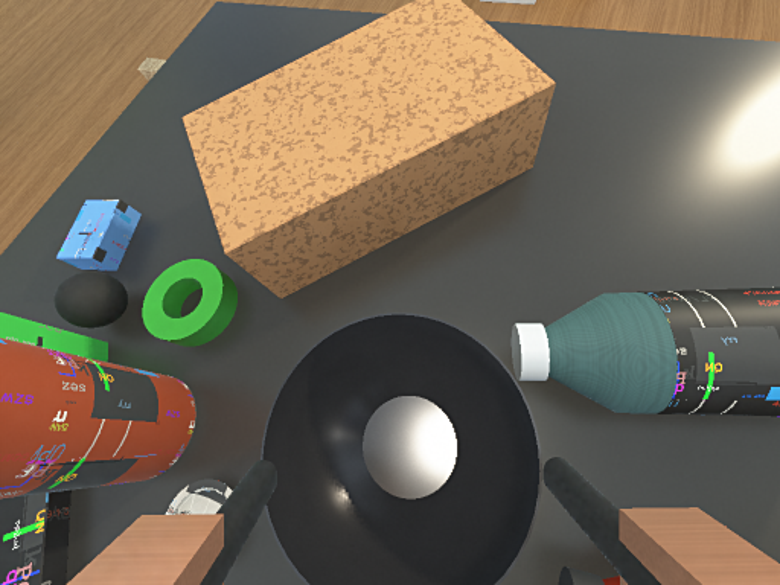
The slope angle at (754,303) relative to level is 30°.
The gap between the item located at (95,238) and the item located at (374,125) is 94 mm.
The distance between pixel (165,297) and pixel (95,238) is 94 mm.
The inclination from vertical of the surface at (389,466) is 90°.
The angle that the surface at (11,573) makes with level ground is 0°.
